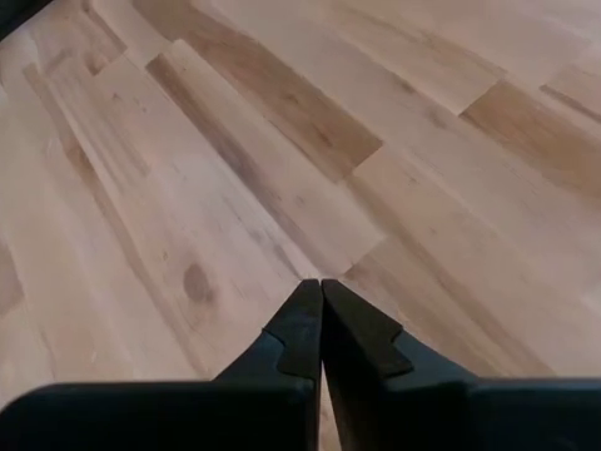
Input: What's the camera's distance to the spot at pixel (215,298)? (in inches)
Output: 10.0 in.
Input: which is nearer, the spot at pixel (555,125) or the spot at pixel (158,70)
Output: The spot at pixel (555,125).
Input: Range to the spot at pixel (283,252)? (in inches)
Output: 10.0 in.
Input: How far does the spot at pixel (71,340) lie from the point of view of this shot? (in inches)
Output: 10.6 in.
Input: How far from the spot at pixel (158,70) is the spot at pixel (192,178)? (in inches)
Output: 5.2 in.
Input: What's the z-distance of the spot at pixel (192,178) from the camera? (in inches)
Output: 11.8 in.
Input: Compute the depth of the spot at pixel (388,67) in camera coordinates. (in inches)
Output: 11.5 in.
